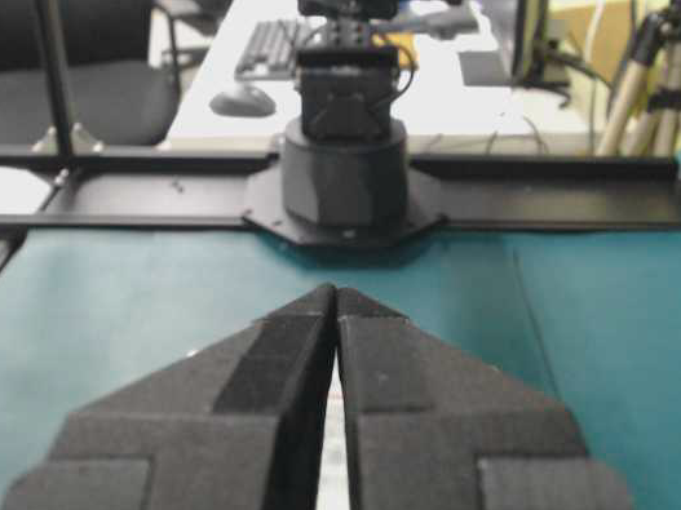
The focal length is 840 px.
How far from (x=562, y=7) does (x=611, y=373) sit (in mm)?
1098

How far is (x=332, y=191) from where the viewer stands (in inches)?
29.87

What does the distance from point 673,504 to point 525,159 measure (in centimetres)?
48.2

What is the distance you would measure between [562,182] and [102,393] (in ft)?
1.738

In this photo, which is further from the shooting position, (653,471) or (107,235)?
(107,235)

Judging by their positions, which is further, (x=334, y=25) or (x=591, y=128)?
(x=591, y=128)

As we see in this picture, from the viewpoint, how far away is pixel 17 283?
0.725 meters

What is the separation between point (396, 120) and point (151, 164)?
0.297m

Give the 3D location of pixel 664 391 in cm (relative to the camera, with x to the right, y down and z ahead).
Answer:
(22.9, 9.7, 58.6)

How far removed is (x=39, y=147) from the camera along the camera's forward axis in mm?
949

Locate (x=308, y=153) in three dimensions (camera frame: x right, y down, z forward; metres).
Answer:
(-0.029, -0.091, 0.754)

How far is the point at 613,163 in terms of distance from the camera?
0.897 m

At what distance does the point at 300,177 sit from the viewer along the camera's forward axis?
0.771 meters

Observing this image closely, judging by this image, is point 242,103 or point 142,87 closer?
point 242,103

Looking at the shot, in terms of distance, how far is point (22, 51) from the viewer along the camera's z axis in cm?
197.1

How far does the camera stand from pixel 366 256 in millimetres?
757

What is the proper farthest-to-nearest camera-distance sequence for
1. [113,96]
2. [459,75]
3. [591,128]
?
[113,96] > [459,75] > [591,128]

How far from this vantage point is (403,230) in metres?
0.766

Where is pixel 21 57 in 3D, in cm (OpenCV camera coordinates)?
(-74.2, -45.9, 197.6)

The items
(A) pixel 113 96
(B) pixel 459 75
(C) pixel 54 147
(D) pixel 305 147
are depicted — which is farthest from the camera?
(A) pixel 113 96

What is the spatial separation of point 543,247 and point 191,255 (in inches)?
12.64

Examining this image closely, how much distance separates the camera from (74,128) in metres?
0.934

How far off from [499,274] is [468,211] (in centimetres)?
12.2
